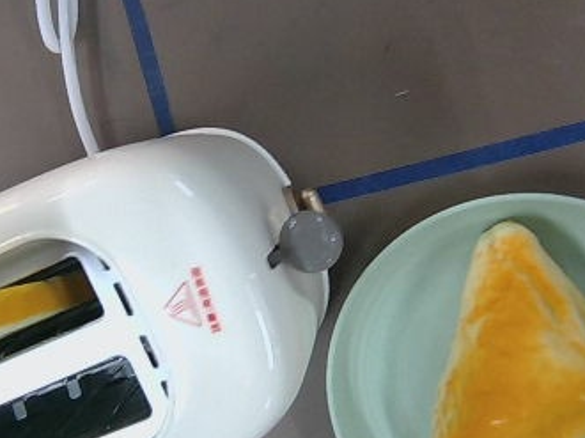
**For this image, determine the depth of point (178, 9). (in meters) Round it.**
0.44 meters.

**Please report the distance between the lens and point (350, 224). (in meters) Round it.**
0.45 meters.

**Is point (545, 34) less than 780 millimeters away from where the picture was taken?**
Yep.

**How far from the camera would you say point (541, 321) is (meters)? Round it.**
0.40 meters.

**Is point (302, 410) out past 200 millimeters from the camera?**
Yep.

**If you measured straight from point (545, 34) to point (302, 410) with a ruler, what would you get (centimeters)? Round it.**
24 centimeters.

